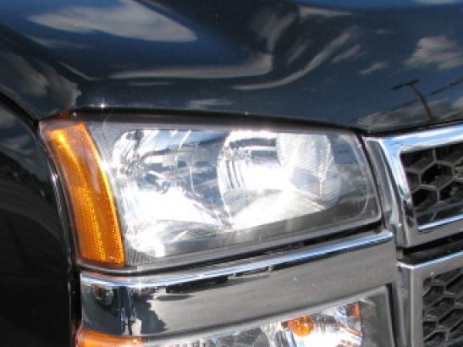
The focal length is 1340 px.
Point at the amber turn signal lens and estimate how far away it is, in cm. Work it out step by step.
Pixel: (88, 195)
Edges: (65, 125), (110, 264)
Span in pixels = sqrt((110 - 65)**2 + (264 - 125)**2) = 146 px
Real span ~ 18.4 cm
Distance from the camera = focal length * real span / span in pixels = 1340 * 18.4 / 146 = 168.9 cm
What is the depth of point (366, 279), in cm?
184.6
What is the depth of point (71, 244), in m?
1.705
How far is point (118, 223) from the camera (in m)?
1.694
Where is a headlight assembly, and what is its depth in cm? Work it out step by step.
Pixel: (205, 190)
Edges: (64, 186), (374, 190)
Span in pixels = sqrt((374 - 64)**2 + (190 - 186)**2) = 310 px
Real span ~ 40.1 cm
Distance from the camera = focal length * real span / span in pixels = 1340 * 40.1 / 310 = 173.3 cm
